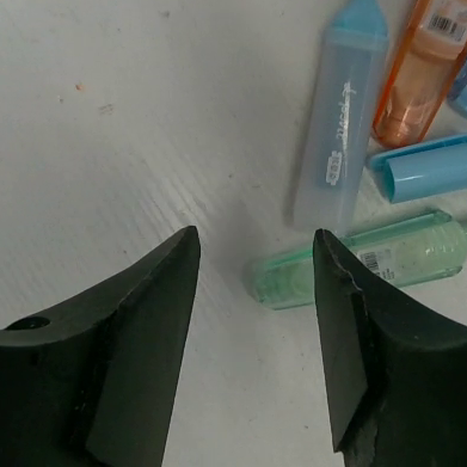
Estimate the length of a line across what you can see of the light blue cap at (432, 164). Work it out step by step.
True size ≈ 2.1 cm
Edges: (428, 141), (439, 194)
Apparent size = √((439 - 428)² + (194 - 141)²) = 54 px
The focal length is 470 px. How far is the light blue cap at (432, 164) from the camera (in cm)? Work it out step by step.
Distance from the camera = focal length · true size / apparent size = 470 · 2.1 / 54 = 18.3 cm
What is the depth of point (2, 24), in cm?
18.6
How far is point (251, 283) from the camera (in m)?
0.200
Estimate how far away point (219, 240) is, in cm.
19.7
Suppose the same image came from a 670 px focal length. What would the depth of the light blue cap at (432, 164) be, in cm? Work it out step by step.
Distance from the camera = focal length · true size / apparent size = 670 · 2.1 / 54 = 26.1 cm
